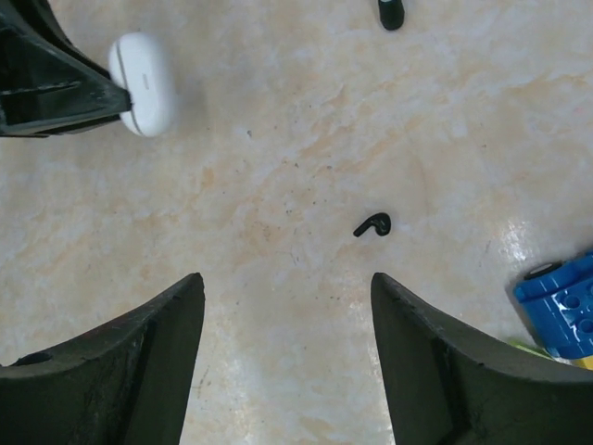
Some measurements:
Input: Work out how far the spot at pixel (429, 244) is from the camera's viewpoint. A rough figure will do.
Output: Depth: 0.31 metres.
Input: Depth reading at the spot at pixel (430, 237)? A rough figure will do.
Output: Approximately 0.31 metres.
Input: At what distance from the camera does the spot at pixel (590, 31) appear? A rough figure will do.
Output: The spot at pixel (590, 31) sits about 0.29 metres away.
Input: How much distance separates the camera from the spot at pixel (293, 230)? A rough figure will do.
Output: Depth: 0.35 metres.
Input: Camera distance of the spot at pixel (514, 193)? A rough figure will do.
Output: I'd estimate 0.29 metres.
